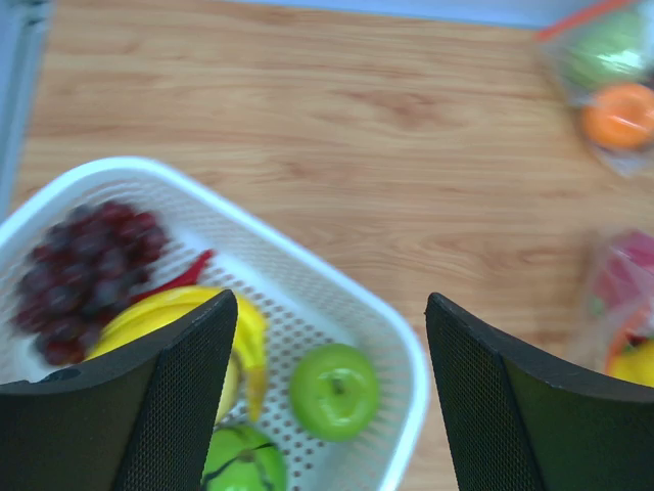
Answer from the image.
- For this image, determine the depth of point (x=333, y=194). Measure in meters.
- Around 0.452 m.
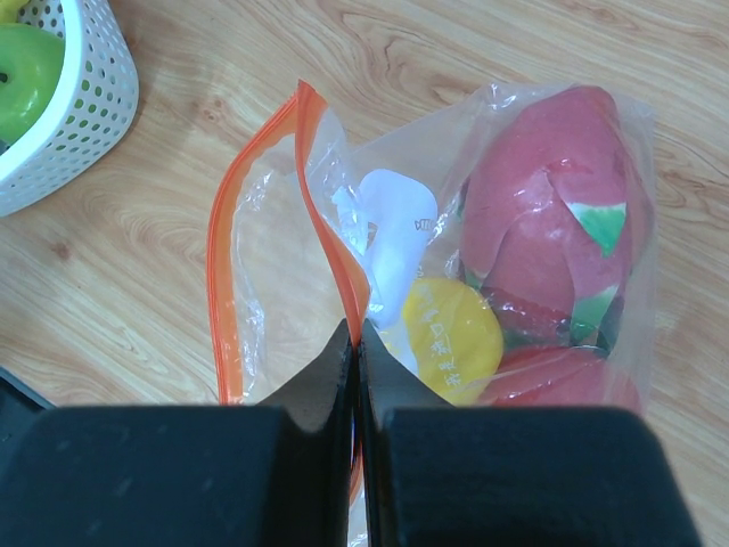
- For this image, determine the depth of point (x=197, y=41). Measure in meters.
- Around 0.326 m.
